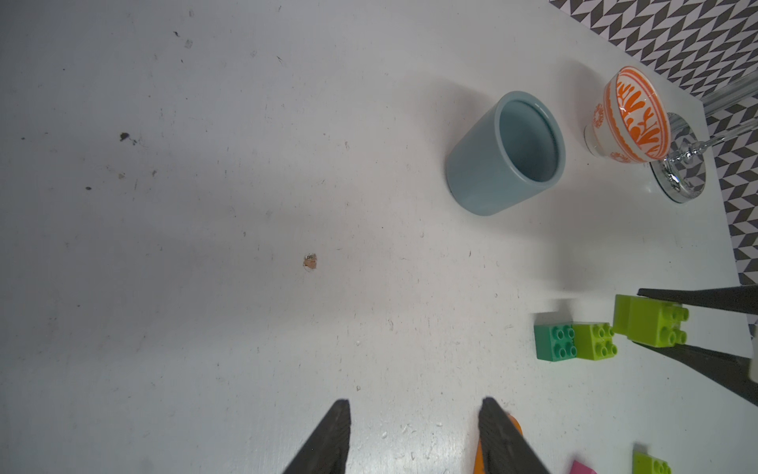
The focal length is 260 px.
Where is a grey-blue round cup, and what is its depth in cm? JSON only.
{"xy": [506, 162], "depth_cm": 19.7}
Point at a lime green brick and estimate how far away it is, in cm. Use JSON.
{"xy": [593, 336], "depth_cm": 25.9}
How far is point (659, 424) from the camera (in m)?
0.335
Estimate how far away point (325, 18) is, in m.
0.240
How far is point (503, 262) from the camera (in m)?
0.274
